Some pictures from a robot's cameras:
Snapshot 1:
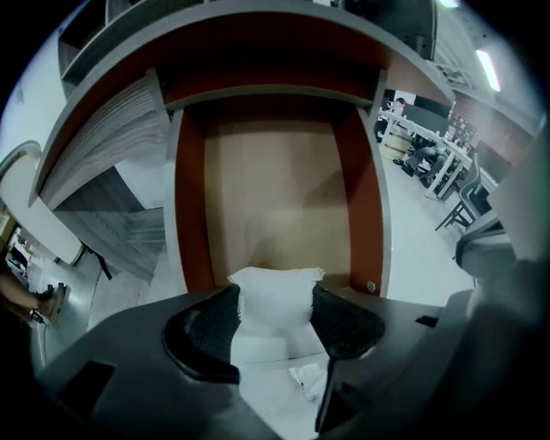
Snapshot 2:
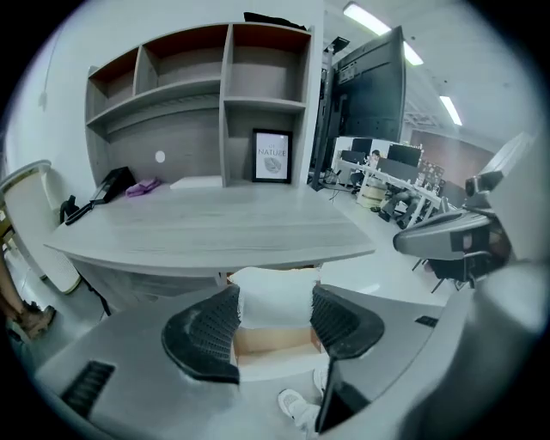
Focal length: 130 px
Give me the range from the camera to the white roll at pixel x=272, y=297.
8.6 centimetres
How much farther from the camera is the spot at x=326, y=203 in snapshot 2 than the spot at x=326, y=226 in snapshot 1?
20.9 centimetres
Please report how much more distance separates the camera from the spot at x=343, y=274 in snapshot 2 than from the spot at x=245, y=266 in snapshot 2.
85.3 centimetres
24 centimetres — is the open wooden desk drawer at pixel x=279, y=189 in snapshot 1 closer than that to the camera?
yep
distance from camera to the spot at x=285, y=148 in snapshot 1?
14.9 centimetres
